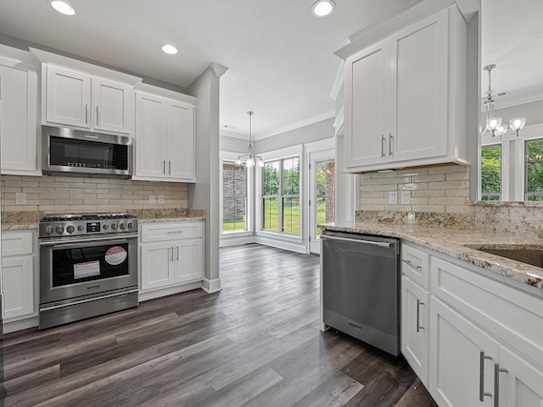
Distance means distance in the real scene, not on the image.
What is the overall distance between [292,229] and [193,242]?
3067 mm

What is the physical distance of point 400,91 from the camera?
205 centimetres

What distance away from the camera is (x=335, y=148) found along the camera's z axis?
4303 millimetres

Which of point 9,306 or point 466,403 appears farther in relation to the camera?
point 9,306

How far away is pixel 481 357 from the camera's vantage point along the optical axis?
1.03m

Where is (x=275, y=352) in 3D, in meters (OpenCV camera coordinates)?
(0.03, 1.14, 1.97)

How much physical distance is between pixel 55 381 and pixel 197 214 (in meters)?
2.13

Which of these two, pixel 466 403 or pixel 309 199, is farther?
pixel 309 199

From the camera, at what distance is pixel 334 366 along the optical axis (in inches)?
70.8

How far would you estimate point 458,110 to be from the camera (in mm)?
1823

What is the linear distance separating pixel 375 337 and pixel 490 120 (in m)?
2.97

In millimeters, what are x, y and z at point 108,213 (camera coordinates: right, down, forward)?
(-2010, 130, 3158)

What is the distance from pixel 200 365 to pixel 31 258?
1.86 meters

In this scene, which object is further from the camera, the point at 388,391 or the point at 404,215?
the point at 404,215

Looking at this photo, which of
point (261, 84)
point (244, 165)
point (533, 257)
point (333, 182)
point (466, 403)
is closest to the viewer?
point (466, 403)

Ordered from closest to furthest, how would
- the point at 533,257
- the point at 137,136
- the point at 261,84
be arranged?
the point at 533,257
the point at 137,136
the point at 261,84

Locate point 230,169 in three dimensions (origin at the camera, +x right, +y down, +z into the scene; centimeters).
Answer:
(-103, -86, 641)

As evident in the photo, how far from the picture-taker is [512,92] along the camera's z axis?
12.6 feet

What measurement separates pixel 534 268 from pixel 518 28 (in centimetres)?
298

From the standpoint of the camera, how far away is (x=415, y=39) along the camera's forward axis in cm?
196

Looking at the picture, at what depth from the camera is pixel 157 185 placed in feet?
12.0

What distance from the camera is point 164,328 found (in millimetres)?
2353

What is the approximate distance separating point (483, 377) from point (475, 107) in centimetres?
181
